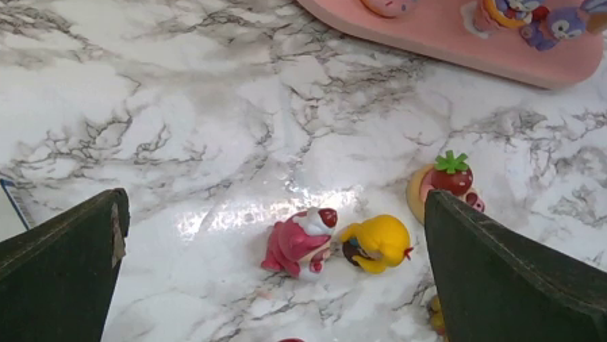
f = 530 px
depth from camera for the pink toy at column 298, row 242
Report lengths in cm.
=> 33.3 centimeters
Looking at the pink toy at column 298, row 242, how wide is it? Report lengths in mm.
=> 40 millimeters
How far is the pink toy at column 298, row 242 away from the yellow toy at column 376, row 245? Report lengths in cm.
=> 6.0 centimeters
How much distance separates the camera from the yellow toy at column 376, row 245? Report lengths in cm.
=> 36.0 centimeters
